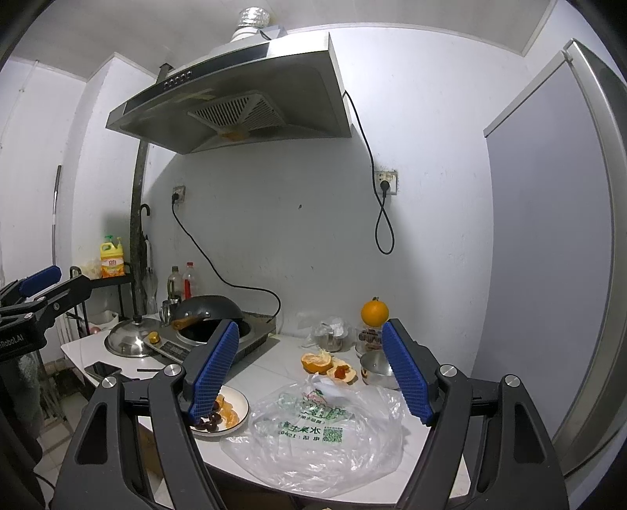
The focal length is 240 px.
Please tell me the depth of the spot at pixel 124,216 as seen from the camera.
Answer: Somewhere near 108.7cm.
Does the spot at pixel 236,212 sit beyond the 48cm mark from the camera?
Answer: yes
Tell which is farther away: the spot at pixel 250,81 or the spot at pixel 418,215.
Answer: I'd go with the spot at pixel 418,215.
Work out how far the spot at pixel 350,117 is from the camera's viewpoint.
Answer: Its depth is about 84.0cm.
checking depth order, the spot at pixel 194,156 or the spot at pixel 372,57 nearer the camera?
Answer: The spot at pixel 372,57 is in front.
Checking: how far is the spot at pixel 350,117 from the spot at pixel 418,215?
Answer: approx 47.0cm
